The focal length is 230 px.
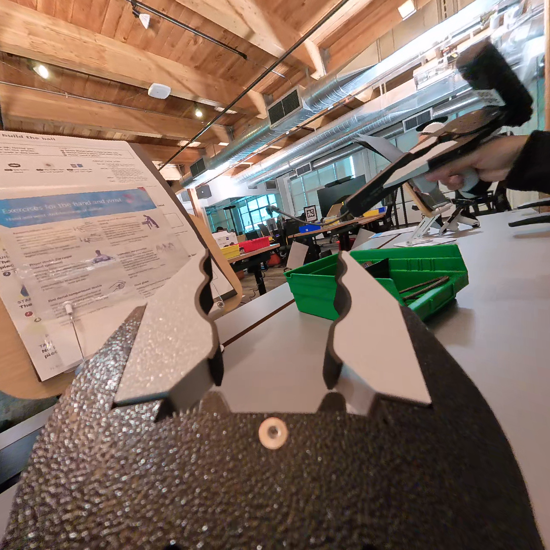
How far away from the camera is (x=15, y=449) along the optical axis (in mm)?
324

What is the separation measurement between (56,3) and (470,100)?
20.578ft

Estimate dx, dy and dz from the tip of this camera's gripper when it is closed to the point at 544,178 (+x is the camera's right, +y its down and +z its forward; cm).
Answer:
(36.1, -11.5, 15.7)

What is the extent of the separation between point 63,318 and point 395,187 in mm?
520

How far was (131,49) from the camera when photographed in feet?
9.138

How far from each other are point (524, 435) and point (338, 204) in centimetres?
378.7

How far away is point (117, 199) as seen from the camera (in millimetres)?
421

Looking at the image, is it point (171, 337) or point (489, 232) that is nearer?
point (171, 337)

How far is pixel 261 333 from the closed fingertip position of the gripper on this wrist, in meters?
0.378

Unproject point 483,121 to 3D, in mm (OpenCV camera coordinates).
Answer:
(280, -207, 310)

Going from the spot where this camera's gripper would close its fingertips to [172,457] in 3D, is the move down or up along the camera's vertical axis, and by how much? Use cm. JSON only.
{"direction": "down", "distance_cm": 5.1}

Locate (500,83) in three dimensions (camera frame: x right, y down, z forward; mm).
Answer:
(282, -240, 289)

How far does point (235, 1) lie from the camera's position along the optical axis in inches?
93.75

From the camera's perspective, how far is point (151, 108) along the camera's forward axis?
13.243 ft

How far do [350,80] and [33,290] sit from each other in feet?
13.603

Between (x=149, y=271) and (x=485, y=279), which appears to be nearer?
(x=149, y=271)

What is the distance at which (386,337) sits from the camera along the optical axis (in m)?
0.078

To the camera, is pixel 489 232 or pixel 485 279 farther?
pixel 489 232

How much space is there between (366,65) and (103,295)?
13.319ft

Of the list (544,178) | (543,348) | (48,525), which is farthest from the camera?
(544,178)

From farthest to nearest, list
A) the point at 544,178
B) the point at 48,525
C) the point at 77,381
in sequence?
the point at 544,178, the point at 77,381, the point at 48,525

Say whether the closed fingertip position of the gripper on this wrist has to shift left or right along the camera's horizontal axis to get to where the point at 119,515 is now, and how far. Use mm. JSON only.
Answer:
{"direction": "left", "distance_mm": 27}

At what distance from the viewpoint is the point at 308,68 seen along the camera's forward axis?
344.2 cm

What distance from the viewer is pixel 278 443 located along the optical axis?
5.0 cm

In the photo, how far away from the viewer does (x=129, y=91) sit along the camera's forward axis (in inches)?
138.78

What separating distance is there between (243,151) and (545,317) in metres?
5.269

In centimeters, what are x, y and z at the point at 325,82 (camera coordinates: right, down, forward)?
(71.8, -272.7, 327.7)
